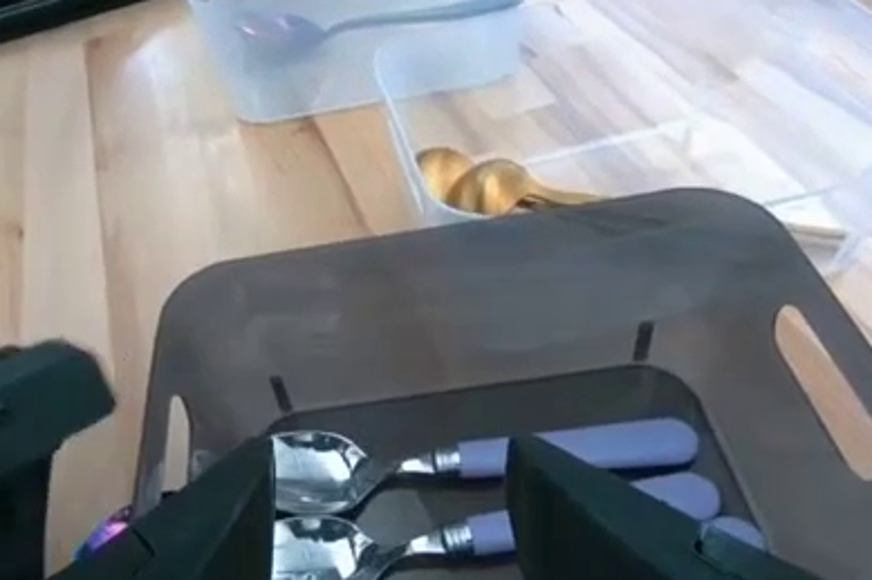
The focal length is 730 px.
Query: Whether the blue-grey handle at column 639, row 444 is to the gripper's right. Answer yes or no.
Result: Yes
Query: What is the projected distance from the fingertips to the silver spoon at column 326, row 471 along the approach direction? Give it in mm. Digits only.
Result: 139
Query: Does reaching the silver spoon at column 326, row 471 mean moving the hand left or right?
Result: left
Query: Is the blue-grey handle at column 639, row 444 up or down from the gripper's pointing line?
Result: down
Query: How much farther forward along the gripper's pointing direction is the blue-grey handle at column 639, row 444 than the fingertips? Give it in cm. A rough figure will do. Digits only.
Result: 13
